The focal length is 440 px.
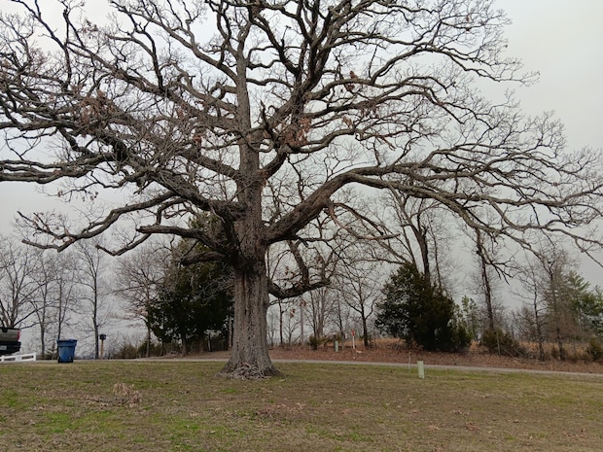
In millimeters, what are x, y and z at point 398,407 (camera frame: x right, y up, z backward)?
(2043, -3841, -9380)

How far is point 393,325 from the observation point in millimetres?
31212

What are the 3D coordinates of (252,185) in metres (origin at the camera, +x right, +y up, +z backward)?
(-1.53, 1.27, -13.78)

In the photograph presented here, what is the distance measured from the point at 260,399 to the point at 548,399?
7.84 metres

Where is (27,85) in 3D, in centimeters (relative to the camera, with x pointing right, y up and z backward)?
(-611, 315, -988)

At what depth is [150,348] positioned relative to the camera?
3781 cm

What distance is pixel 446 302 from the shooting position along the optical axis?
29.9 m

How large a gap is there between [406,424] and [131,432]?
14.9 ft

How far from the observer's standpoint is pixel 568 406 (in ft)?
35.7

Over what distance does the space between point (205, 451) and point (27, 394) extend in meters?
5.35

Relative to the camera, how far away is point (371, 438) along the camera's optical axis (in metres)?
6.68

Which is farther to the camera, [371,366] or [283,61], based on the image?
[371,366]

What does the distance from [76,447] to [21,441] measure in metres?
0.76

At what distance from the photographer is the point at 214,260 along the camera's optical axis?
45.5 feet

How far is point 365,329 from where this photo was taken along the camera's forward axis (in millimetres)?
33089

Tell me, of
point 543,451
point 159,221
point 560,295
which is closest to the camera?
point 543,451

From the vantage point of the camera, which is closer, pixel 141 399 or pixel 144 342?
pixel 141 399

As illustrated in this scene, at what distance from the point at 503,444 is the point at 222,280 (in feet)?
57.9

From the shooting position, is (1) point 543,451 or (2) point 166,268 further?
(2) point 166,268

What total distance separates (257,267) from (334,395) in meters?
4.53

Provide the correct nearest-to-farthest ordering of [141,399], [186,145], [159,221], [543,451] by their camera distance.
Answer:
1. [543,451]
2. [141,399]
3. [186,145]
4. [159,221]

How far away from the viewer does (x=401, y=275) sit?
31028 millimetres

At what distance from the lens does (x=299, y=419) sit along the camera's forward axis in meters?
7.70
